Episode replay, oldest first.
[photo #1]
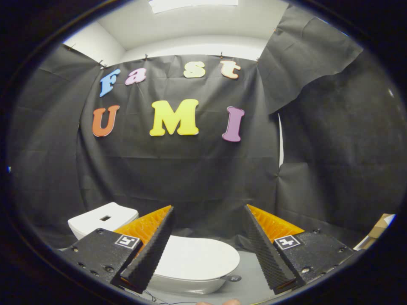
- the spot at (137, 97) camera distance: 1.01 metres.
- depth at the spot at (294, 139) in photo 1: 0.72 metres.
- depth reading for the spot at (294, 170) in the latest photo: 0.74 metres.
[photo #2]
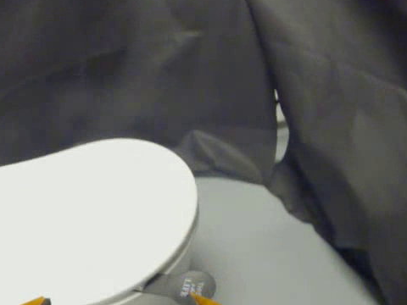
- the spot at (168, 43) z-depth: 0.90 metres.
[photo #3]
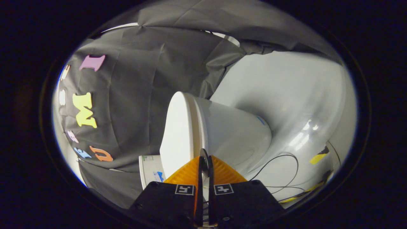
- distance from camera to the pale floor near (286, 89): 0.31 metres.
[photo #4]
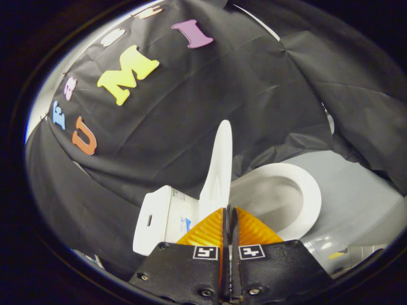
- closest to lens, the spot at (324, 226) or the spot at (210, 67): The spot at (324, 226).
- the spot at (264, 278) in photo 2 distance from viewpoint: 0.60 metres.
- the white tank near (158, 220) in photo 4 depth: 0.41 metres.
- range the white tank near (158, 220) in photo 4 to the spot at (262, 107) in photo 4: 0.94 metres.
